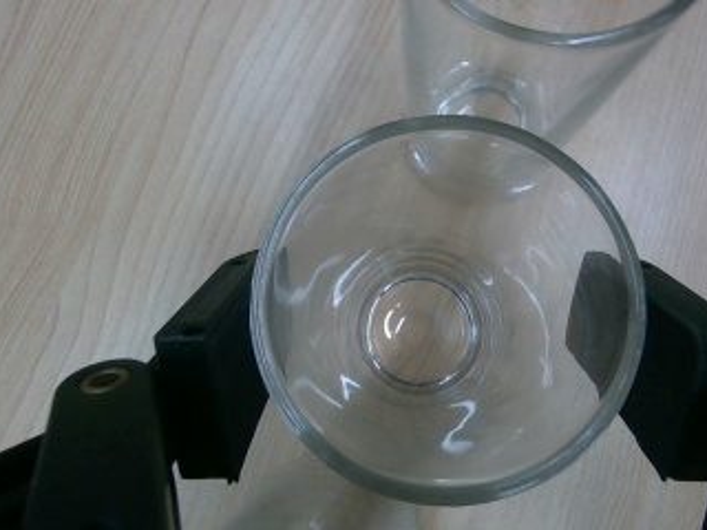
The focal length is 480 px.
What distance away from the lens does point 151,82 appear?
21.2cm

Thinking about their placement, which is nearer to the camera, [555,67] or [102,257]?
[555,67]

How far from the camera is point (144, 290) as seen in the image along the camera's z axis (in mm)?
197

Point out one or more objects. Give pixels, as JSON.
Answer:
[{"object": "clear glass", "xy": [440, 321]}]

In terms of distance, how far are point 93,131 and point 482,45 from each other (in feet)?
0.599

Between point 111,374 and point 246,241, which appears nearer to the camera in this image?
point 111,374

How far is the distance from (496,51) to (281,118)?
0.130 meters

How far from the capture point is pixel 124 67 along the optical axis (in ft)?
0.704

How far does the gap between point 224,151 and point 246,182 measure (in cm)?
1.7

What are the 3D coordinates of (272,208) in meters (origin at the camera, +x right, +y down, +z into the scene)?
(-0.032, -0.023, 0.197)

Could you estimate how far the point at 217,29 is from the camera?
0.213 m

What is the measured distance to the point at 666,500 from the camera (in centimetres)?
16.3

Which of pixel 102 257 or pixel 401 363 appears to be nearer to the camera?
pixel 401 363

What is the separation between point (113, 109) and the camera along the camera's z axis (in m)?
0.212

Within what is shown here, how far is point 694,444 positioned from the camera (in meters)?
0.071

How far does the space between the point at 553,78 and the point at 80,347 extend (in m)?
0.193

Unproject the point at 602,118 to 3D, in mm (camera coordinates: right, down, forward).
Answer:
(102, -60, 188)

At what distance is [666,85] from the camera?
18.8 cm
